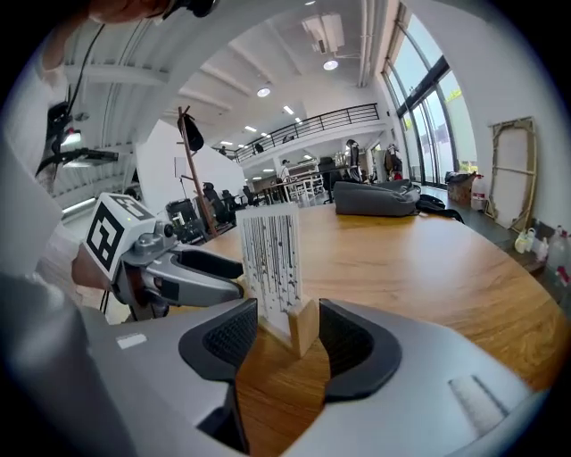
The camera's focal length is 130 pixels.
1. Of the spot at pixel (182, 132) and the spot at pixel (311, 118), which one is farther from the camera?
spot at pixel (311, 118)
2. How far is the spot at pixel (351, 328) from me, looking through this camera, in cm? Number only.
6.3
3. camera-to-spot at pixel (183, 168) minus camera-to-spot at pixel (318, 263), in cm? Number only.
182.0
4. If you measured from the camera, would the spot at pixel (253, 224) or the spot at pixel (383, 195) be closer?
spot at pixel (253, 224)
